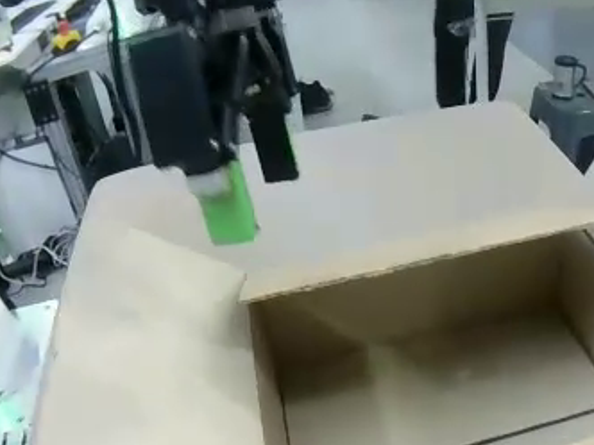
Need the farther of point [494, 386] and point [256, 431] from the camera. point [494, 386]
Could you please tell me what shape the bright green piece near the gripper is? The bright green piece looks roughly rectangular.
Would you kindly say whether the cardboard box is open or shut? It is open.
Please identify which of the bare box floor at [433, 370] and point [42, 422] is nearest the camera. point [42, 422]
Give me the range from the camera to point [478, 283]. 49.2 centimetres
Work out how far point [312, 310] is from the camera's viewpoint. 48.4 centimetres
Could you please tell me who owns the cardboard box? I can't tell from the photo who owns the cardboard box.
